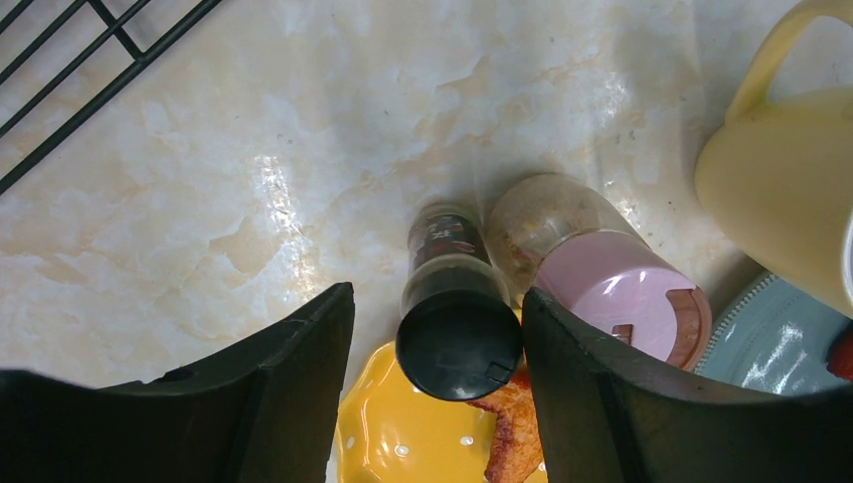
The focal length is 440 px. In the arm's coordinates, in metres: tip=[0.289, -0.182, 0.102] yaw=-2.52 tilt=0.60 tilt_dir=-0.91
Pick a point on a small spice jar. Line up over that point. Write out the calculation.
Small spice jar: pixel (460, 329)
Going straight down, the gripper lands at: (433, 298)
Gap right in the picture: about 0.008 m
Gap up in the picture: about 0.001 m
Picture right, in the arm's axes = (cos(yaw), sin(yaw)) = (cos(-2.52), sin(-2.52)) = (-0.813, -0.582)
Picture up, in the arm's axes = (-sin(yaw), cos(yaw)) = (0.582, -0.813)
Move = gap right * picture right + gap up * picture up = 0.008 * (-0.813, -0.582) + 0.001 * (0.582, -0.813) = (-0.006, -0.005) m
New position = tip + move = (0.289, -0.182) + (-0.006, -0.005) = (0.283, -0.187) m
Distance to move = sqrt((-0.006)^2 + (-0.005)^2) = 0.008 m
Lined up before moving (within 0.02 m)? 0.008 < 0.02, so yes
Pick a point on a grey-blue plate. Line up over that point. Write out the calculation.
Grey-blue plate: pixel (777, 329)
Going straight down, the gripper lands at: (433, 298)
Gap right in the picture: about 0.185 m
Gap up in the picture: about -0.049 m
Picture right, in the arm's axes = (cos(yaw), sin(yaw)) = (cos(-2.52), sin(-2.52)) = (-0.813, -0.582)
Picture up, in the arm's axes = (-sin(yaw), cos(yaw)) = (0.582, -0.813)
Move = gap right * picture right + gap up * picture up = 0.185 * (-0.813, -0.582) + (-0.049) * (0.582, -0.813) = (-0.179, -0.068) m
New position = tip + move = (0.289, -0.182) + (-0.179, -0.068) = (0.110, -0.250) m
Distance to move = sqrt((-0.179)^2 + (-0.068)^2) = 0.191 m
Lined up before moving (within 0.02 m)? 0.191 >= 0.02, so no
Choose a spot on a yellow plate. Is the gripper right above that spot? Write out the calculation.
Yellow plate: pixel (412, 438)
Going straight down, the gripper lands at: (433, 298)
Gap right in the picture: about -0.014 m
Gap up in the picture: about -0.130 m
Picture right, in the arm's axes = (cos(yaw), sin(yaw)) = (cos(-2.52), sin(-2.52)) = (-0.813, -0.582)
Picture up, in the arm's axes = (-sin(yaw), cos(yaw)) = (0.582, -0.813)
Move = gap right * picture right + gap up * picture up = -0.014 * (-0.813, -0.582) + (-0.130) * (0.582, -0.813) = (-0.064, 0.114) m
New position = tip + move = (0.289, -0.182) + (-0.064, 0.114) = (0.225, -0.068) m
Distance to move = sqrt((-0.064)^2 + 0.114^2) = 0.131 m
Lined up (within 0.02 m)? 0.131 >= 0.02, so no
